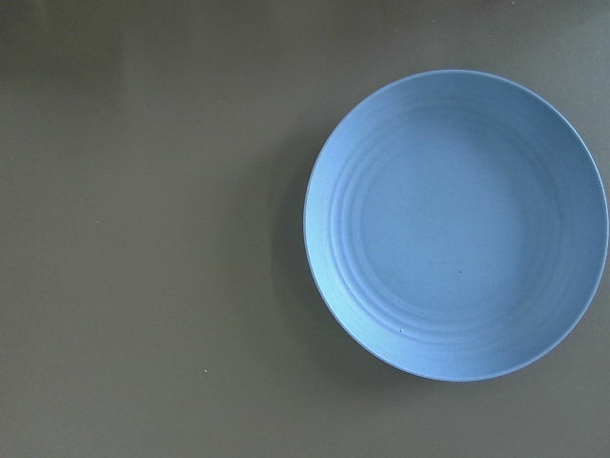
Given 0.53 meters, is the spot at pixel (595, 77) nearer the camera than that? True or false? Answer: true
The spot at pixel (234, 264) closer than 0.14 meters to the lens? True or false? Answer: false
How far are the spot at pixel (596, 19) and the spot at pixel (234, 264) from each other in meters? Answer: 0.355
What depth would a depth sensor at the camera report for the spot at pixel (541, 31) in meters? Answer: 0.359
